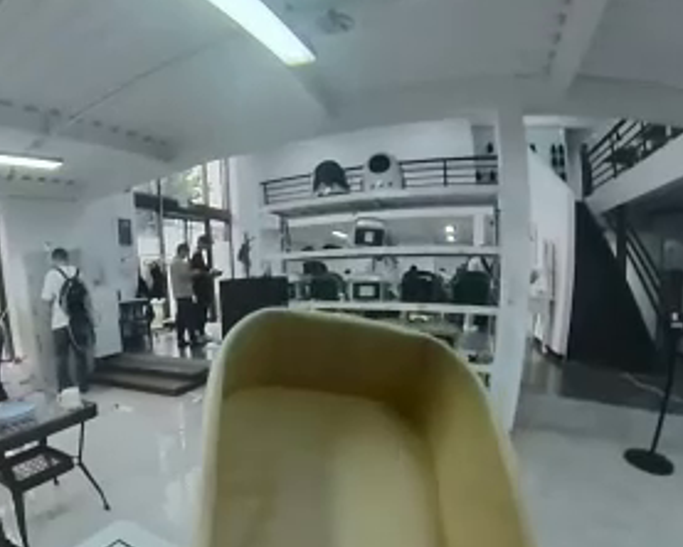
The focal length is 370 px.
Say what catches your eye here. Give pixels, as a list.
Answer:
- container (363,474)

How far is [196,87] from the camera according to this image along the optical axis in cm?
296.0

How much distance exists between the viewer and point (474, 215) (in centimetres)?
823.9

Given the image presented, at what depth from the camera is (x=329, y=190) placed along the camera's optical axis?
3378 millimetres

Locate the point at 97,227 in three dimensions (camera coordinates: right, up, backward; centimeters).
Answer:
(-350.1, 89.2, -487.7)

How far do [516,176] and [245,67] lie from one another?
2.201m

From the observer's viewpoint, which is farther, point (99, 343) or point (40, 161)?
point (99, 343)

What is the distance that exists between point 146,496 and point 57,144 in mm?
3464

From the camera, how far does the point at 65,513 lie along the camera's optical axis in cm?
135.5

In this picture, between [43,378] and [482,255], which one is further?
[43,378]

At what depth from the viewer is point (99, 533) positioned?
431 mm

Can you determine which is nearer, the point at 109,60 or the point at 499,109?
the point at 109,60

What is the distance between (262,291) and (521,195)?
216.5 cm

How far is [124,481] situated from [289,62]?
2.829 meters

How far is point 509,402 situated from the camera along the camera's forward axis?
302.7cm

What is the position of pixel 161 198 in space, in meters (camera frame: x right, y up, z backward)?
(-2.675, 1.303, -5.486)

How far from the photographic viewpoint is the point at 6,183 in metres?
3.554

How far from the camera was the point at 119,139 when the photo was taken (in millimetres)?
3333
